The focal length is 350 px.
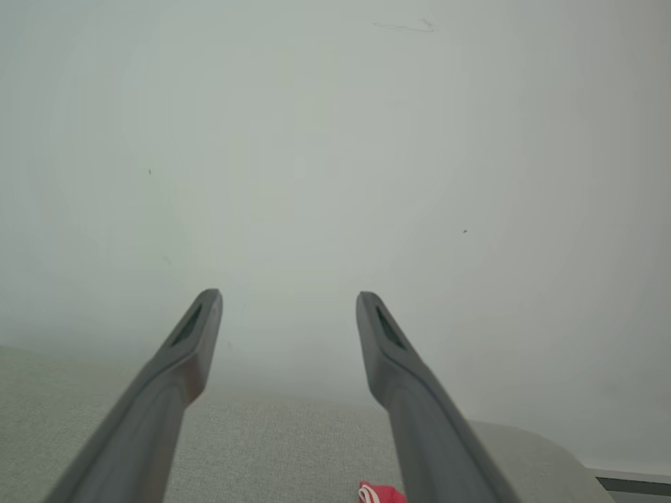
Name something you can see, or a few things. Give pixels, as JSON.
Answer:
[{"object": "red scrap", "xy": [381, 493]}]

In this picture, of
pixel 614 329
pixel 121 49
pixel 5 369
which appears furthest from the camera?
pixel 614 329

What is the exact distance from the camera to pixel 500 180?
0.579 meters

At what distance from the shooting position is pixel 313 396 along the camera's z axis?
722 mm

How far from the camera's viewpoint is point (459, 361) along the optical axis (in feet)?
2.278

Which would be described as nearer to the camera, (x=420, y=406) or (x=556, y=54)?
(x=420, y=406)

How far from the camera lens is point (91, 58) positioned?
0.513 meters

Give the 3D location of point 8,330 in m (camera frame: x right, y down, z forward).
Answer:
(-0.742, 0.180, 0.681)

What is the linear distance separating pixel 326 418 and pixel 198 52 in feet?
1.855

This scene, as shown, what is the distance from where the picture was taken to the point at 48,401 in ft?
1.126

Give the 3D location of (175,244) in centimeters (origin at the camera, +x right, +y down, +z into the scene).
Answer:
(-30.1, -1.2, 61.4)

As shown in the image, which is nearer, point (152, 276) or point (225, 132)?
point (225, 132)

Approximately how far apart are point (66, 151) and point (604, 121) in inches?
34.73

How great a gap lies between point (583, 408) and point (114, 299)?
3.187ft

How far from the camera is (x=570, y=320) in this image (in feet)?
2.172

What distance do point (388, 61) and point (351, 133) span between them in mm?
116

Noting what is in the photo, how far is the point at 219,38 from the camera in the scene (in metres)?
0.511

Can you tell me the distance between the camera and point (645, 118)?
54.8 cm
